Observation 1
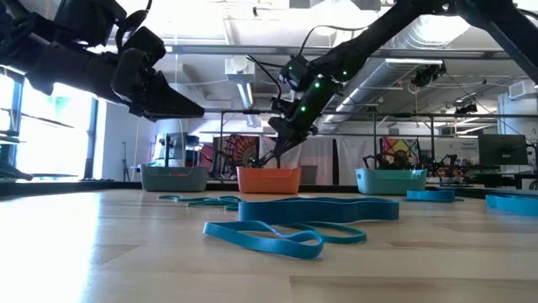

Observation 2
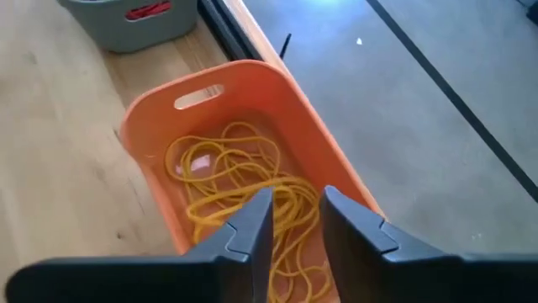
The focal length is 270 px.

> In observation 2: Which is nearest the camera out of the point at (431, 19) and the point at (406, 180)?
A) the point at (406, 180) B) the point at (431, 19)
A)
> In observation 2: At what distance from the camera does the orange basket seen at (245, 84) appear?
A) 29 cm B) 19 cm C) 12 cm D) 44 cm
B)
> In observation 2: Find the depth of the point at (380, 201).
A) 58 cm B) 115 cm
B)
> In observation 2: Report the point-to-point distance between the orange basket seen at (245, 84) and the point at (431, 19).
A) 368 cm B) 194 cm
B)
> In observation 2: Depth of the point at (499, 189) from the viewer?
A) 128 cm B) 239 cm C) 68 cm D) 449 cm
A)
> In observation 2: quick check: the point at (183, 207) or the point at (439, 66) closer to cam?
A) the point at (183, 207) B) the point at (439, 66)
A)
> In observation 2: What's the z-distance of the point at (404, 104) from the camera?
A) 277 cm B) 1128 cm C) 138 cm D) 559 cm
C)
